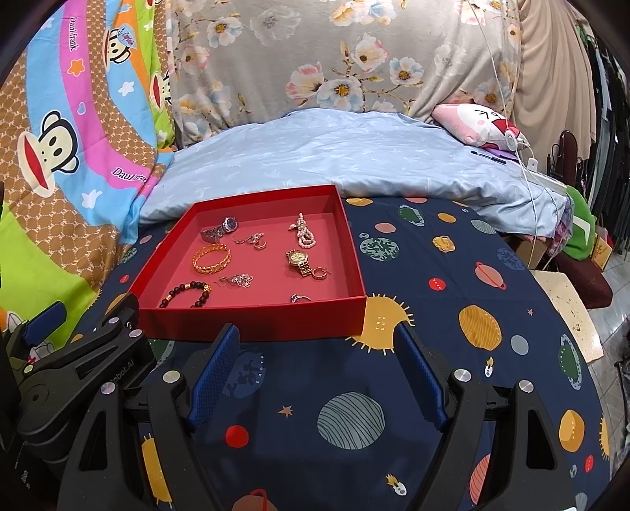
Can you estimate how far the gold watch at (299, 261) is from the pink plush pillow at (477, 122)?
around 98.0 cm
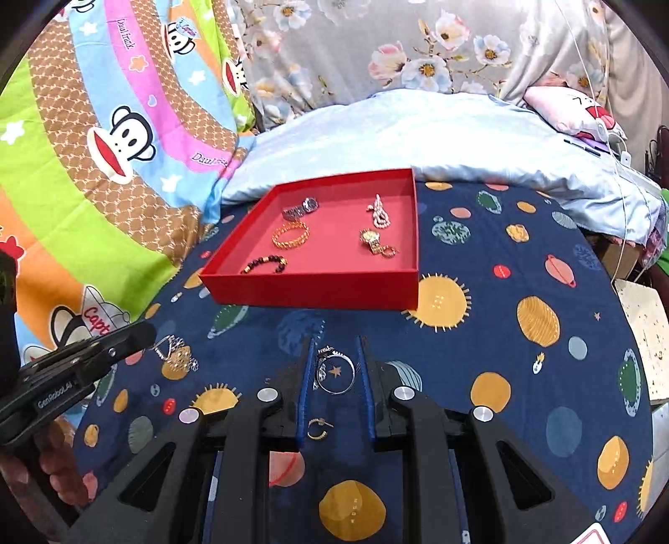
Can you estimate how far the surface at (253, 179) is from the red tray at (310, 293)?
around 39.5 cm
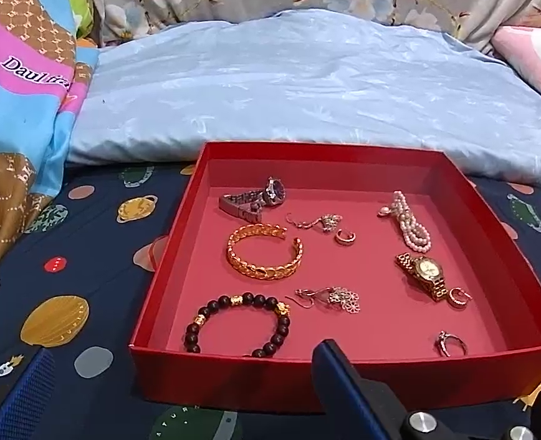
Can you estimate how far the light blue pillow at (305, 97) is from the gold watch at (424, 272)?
around 32.8 cm
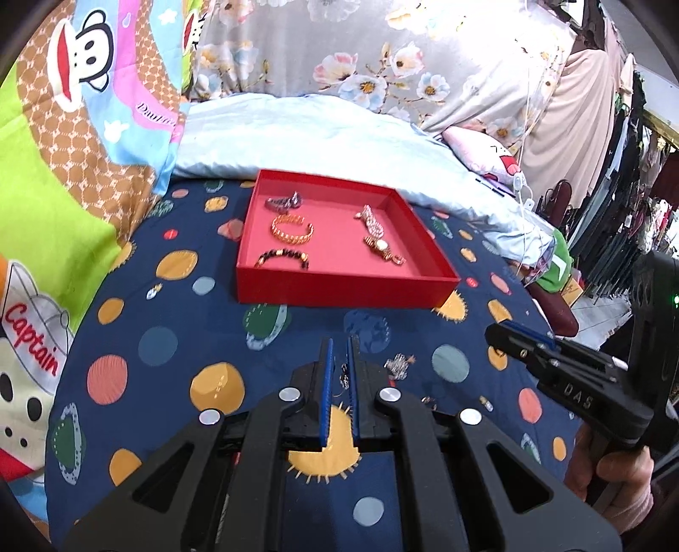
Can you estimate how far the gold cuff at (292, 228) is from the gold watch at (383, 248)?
around 13.1 cm
